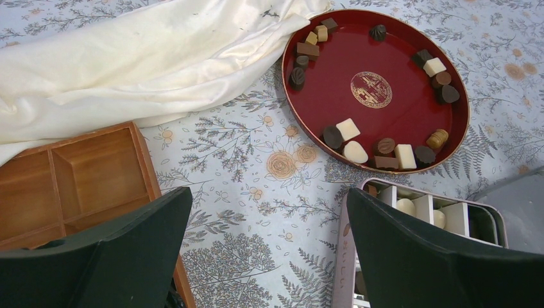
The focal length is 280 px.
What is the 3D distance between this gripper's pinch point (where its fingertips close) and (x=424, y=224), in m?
0.08

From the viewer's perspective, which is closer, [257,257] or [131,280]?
[131,280]

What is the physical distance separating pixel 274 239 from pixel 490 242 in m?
0.26

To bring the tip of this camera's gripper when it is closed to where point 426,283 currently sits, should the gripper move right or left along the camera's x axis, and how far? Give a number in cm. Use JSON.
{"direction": "right", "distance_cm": 4.3}

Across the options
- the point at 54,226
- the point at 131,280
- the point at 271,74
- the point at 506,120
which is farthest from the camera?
the point at 506,120

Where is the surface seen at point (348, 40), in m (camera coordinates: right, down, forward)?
(0.129, -0.202, 0.474)

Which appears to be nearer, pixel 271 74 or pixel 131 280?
pixel 131 280

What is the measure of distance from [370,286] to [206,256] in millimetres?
240

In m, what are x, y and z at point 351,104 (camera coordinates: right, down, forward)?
(0.120, -0.081, 0.422)

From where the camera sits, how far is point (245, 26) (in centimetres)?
41.7

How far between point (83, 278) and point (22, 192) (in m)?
0.34

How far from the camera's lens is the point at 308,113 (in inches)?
15.92

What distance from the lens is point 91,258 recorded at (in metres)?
0.07

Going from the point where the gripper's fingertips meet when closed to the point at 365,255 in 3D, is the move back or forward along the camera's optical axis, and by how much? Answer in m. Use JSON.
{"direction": "back", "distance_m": 0.030}

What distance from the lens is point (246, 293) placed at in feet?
1.00

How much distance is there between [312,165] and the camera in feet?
1.24

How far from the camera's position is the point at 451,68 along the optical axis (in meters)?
0.46

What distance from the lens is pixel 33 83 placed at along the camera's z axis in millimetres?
313

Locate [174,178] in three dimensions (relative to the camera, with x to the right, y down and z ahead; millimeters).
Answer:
(-123, 27, 343)

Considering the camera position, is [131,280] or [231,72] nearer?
[131,280]

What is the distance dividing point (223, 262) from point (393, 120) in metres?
0.32

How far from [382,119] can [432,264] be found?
38.0 cm

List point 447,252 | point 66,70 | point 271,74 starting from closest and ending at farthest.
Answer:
point 447,252 → point 66,70 → point 271,74

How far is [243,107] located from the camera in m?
0.40

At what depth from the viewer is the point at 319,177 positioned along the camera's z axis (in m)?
0.37

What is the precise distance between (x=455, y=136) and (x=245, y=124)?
314mm

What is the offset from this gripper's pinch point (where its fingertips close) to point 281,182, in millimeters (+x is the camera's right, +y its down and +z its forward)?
(13, 15, 213)
